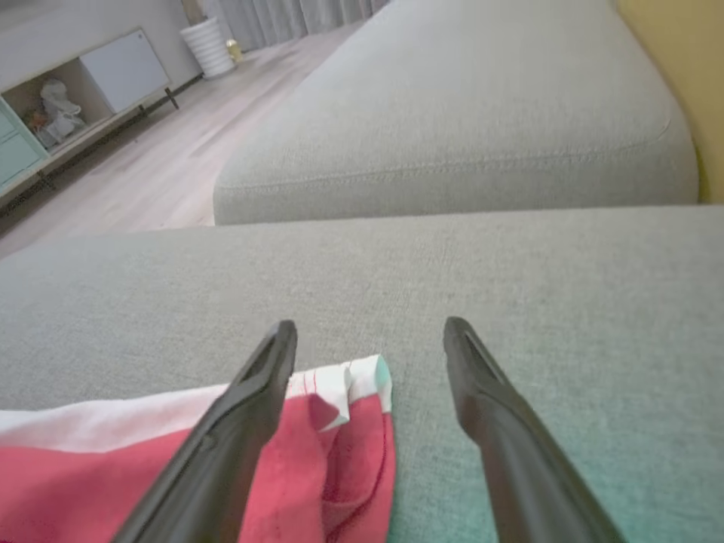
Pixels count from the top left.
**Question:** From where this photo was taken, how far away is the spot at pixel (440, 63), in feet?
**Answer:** ~1.6 feet

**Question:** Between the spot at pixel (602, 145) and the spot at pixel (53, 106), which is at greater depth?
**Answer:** The spot at pixel (53, 106)

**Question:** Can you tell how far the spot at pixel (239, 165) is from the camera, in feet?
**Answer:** ~1.6 feet

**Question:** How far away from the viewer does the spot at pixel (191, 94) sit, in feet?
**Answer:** ~9.4 feet

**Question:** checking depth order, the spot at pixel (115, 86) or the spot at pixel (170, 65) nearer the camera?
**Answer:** The spot at pixel (115, 86)

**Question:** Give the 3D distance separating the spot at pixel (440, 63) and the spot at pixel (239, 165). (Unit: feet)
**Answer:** ~1.0 feet

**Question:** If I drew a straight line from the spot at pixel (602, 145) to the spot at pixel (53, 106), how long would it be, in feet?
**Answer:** ~9.1 feet

